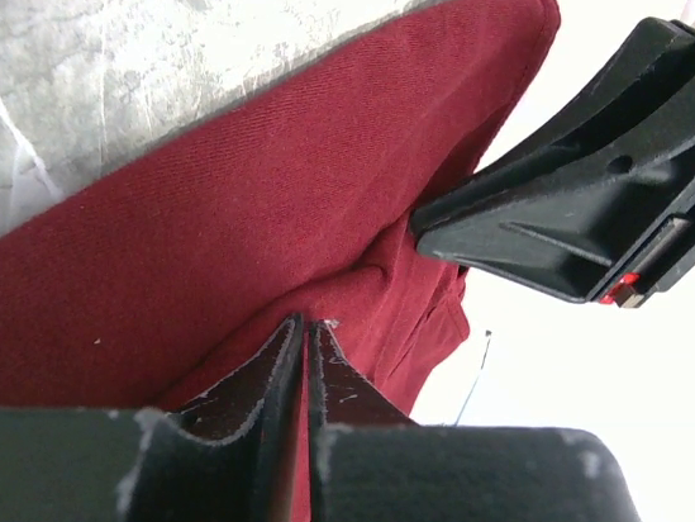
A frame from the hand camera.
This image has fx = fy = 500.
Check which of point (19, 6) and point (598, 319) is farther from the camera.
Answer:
point (598, 319)
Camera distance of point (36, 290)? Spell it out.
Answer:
three inches
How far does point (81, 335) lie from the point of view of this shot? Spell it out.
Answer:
three inches
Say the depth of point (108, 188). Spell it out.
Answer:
three inches
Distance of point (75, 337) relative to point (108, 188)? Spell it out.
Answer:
one inch
